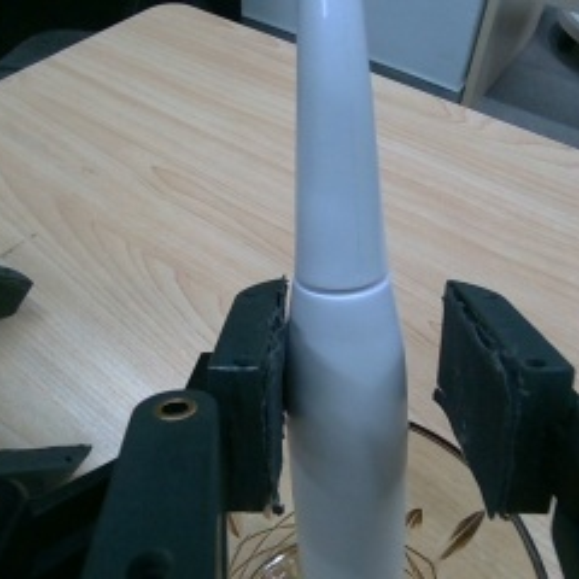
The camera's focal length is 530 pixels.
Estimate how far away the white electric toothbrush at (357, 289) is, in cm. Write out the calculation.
True span ~ 1.6 cm
Edge pixels: (293, 289), (392, 289)
Span in the image = 392 - 293 = 99 px
Distance from the camera = focal length * true span / span in the image = 530 * 1.6 / 99 = 8.6 cm
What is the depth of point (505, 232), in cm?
30.0
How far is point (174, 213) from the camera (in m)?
0.301
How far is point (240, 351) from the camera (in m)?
0.078
